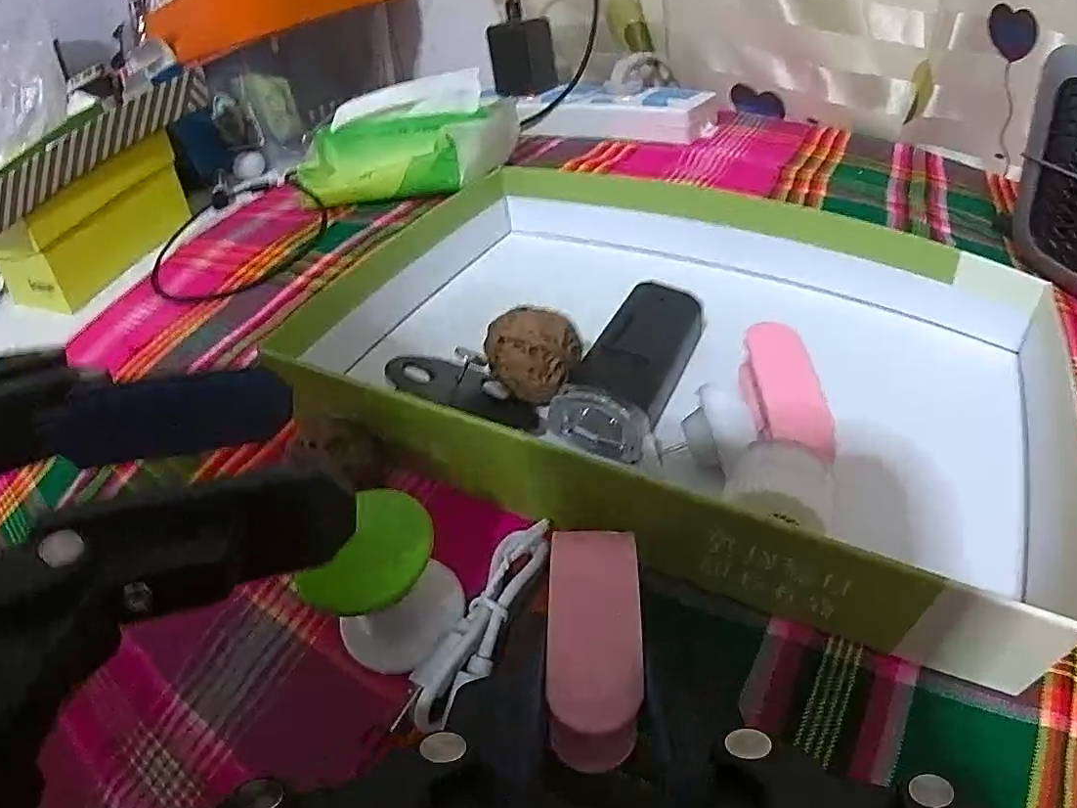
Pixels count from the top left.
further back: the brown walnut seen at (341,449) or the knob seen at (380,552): the brown walnut
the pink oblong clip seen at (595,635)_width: 1.8 centimeters
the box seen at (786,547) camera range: 11.6 centimeters
